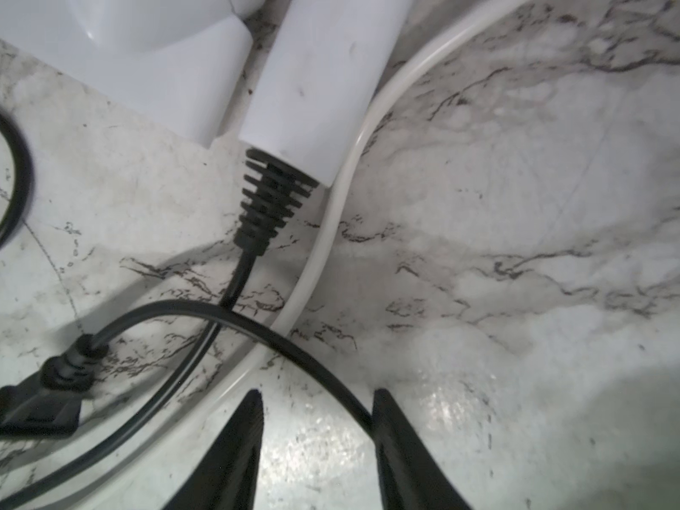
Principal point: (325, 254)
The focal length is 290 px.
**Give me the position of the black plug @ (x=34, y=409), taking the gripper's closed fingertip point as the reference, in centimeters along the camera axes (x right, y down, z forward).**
[-10.4, 0.4, 0.8]

